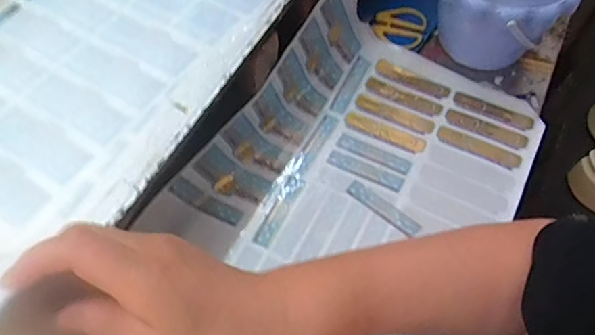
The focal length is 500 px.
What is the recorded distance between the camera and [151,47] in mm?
459

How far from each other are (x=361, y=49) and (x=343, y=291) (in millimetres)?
379

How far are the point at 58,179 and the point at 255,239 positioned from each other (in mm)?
185

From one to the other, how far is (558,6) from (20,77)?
511 mm

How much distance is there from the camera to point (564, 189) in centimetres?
84.3

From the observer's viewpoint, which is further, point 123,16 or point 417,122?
point 417,122

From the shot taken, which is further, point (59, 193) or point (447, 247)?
point (59, 193)

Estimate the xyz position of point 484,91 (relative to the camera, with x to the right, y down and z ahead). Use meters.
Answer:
(0.224, -0.091, 0.593)

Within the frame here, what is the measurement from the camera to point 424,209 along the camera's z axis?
1.658 feet

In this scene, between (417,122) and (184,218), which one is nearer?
(184,218)

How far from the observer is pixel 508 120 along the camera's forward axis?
567mm

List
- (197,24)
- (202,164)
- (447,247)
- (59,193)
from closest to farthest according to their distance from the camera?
1. (447,247)
2. (59,193)
3. (197,24)
4. (202,164)

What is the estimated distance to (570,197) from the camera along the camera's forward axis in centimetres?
84.1

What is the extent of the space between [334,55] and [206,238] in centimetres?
25.4

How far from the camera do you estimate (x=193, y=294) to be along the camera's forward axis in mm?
267

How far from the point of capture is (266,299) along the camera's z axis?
293 millimetres

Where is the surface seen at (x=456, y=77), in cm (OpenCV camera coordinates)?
(19.2, -10.8, 59.8)

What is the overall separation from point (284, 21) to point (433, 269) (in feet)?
0.957

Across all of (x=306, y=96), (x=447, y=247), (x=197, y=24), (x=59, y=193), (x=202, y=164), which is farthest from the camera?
(x=306, y=96)

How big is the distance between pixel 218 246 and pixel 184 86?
0.160 metres

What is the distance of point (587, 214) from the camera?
80.8cm

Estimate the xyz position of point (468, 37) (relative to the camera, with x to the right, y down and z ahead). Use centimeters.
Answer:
(19.4, -14.6, 56.3)

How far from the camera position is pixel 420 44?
0.626m
